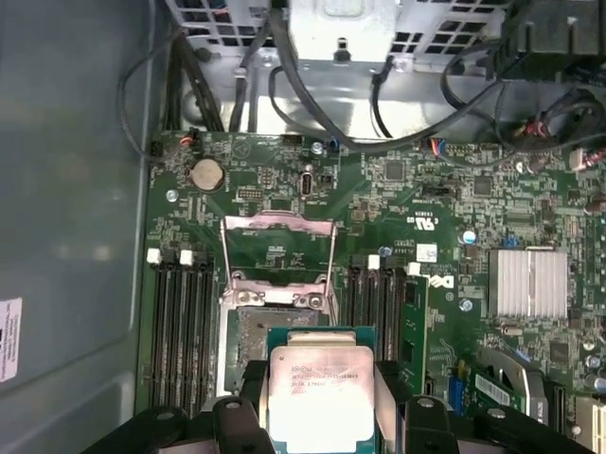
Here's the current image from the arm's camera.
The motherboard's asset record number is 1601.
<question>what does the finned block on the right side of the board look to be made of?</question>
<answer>bare silver metal, likely aluminum</answer>
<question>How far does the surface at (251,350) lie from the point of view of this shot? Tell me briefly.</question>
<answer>About 9.4 inches from the camera.</answer>
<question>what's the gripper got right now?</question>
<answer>a CPU</answer>
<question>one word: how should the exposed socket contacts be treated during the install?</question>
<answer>gently</answer>
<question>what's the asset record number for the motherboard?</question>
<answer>1601</answer>
